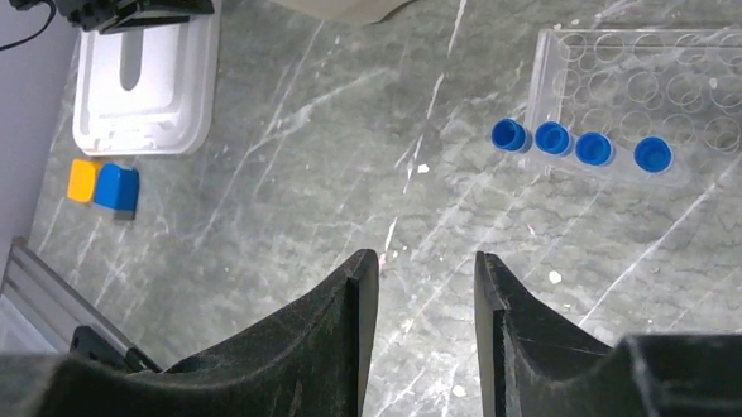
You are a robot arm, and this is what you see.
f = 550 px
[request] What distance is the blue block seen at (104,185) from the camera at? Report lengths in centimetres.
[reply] Approximately 52.8 cm.
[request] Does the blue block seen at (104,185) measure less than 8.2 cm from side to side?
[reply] yes
